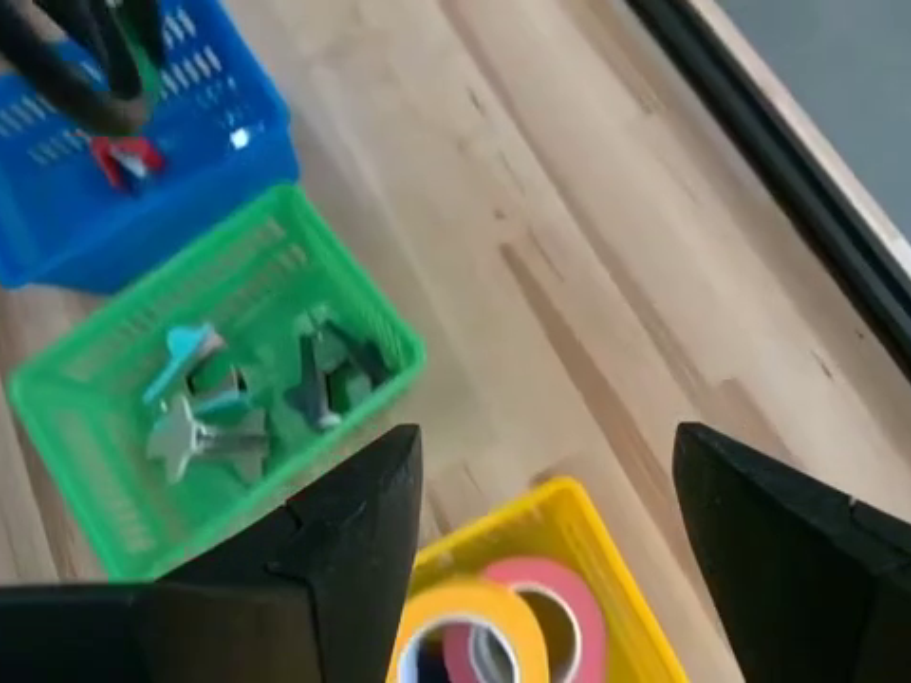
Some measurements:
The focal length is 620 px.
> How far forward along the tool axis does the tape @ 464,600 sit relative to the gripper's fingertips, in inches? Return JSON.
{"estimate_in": 3}
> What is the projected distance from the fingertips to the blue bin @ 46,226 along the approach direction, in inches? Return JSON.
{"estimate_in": 9}
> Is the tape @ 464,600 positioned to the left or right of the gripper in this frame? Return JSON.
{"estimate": "left"}
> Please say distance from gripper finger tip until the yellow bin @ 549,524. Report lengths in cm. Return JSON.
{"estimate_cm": 18}
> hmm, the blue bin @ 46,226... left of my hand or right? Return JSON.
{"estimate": "left"}
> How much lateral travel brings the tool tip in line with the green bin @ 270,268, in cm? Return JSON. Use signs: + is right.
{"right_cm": -13}
